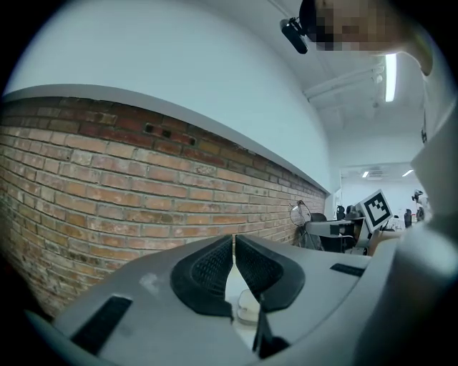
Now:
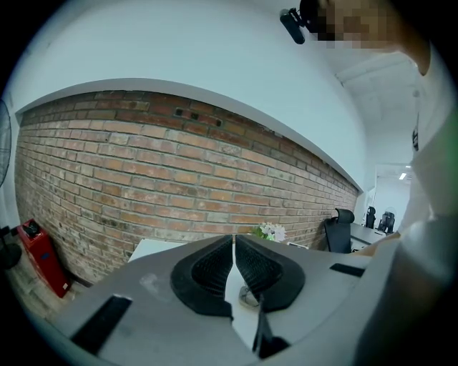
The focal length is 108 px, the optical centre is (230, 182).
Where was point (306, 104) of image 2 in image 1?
[278, 122]
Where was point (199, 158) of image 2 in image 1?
[172, 180]
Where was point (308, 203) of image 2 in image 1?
[283, 213]
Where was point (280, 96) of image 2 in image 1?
[255, 116]
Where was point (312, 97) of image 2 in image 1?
[283, 115]
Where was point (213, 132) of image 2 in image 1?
[187, 152]
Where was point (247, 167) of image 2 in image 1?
[223, 187]
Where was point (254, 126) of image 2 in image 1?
[229, 145]
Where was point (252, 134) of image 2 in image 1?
[227, 153]
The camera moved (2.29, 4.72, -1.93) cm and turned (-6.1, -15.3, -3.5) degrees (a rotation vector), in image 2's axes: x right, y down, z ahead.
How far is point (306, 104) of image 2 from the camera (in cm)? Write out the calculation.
Match in image 1: (278, 122)
Lens distortion: too large to triangulate
Depth ≈ 49.0 cm
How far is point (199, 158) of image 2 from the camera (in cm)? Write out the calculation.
Match in image 1: (172, 180)
Lens distortion: small
Corrected for the turn = (172, 180) rotated by (6.1, 15.3, 3.5) degrees = (205, 167)
Disparity in y = 167 - 158 = 9 px, too small to triangulate
Depth ≈ 47.4 cm
